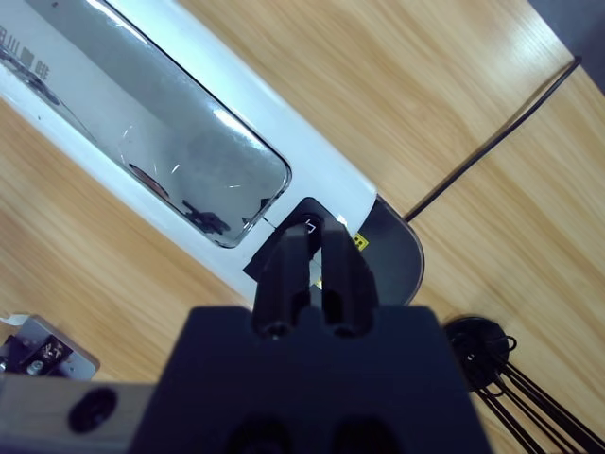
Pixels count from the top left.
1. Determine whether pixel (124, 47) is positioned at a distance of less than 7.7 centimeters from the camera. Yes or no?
no
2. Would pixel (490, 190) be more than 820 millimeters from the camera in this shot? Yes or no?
no
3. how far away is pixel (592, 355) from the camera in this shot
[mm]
around 394 millimeters
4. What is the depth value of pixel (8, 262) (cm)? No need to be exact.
around 34 centimeters
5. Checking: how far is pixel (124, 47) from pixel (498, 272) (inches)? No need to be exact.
around 17 inches
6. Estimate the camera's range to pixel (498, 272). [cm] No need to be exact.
around 37 centimeters
